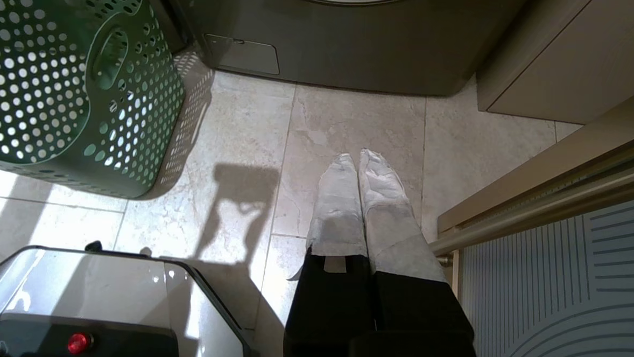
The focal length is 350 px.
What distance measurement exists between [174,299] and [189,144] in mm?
432

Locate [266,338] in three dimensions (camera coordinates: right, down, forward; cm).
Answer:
(-10.3, 32.4, 70.2)

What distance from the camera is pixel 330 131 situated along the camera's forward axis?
0.838m

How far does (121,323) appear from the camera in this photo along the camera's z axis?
0.480 meters

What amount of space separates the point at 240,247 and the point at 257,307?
0.422 feet

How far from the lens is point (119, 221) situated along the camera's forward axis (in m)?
0.772

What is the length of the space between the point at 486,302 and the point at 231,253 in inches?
19.79

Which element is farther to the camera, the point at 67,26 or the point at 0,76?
the point at 67,26

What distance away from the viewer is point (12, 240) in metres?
0.756

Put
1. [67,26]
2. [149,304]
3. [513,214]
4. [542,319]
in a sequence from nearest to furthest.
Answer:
[513,214]
[542,319]
[149,304]
[67,26]

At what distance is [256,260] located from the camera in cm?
74.9

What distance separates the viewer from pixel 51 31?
2.311ft

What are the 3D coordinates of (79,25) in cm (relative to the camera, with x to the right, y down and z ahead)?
(-48.1, -31.1, 70.8)

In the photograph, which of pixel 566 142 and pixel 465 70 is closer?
pixel 566 142

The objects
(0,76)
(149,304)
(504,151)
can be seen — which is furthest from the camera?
(504,151)

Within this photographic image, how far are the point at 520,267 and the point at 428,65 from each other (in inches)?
18.17

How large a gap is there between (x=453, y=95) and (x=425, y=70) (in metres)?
0.158

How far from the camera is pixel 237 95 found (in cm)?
86.7

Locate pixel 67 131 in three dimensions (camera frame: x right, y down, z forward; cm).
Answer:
(-55.9, -10.6, 78.5)

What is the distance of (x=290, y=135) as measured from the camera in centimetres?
83.5

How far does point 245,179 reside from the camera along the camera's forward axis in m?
0.803

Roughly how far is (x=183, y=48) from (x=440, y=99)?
67.3 cm
